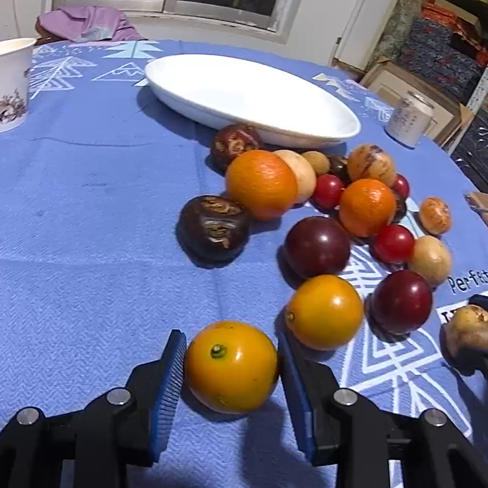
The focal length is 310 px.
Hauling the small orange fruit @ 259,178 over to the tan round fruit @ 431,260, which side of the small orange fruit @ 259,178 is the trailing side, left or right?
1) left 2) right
1)
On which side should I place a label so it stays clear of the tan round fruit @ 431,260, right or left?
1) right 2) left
2)
